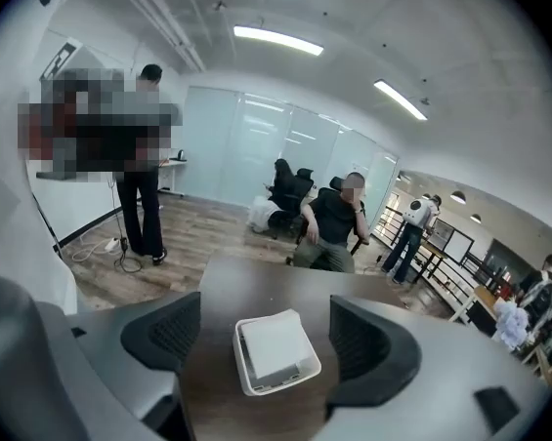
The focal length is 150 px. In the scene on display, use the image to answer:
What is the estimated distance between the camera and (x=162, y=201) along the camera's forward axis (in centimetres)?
246.6

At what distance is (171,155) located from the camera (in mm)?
2625

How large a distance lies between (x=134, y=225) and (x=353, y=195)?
2042 mm

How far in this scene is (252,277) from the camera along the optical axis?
443 mm

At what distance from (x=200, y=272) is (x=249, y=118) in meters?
2.944

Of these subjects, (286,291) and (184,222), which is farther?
(184,222)

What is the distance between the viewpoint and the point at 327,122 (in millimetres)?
2843

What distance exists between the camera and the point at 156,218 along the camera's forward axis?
1086 millimetres

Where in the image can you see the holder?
[248,375]

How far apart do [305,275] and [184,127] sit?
140.73 inches

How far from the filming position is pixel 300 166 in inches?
124.17

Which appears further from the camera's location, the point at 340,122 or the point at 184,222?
the point at 340,122

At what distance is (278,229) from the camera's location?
2769 millimetres

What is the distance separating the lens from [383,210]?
383.3cm

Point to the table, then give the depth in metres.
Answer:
(248, 283), 0.417 metres

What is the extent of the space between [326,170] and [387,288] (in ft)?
10.203

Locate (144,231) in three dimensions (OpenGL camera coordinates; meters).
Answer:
(-1.218, -0.095, -1.070)

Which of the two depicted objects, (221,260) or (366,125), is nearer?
(221,260)

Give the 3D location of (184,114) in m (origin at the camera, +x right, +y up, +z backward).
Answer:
(-1.873, 2.261, -2.394)
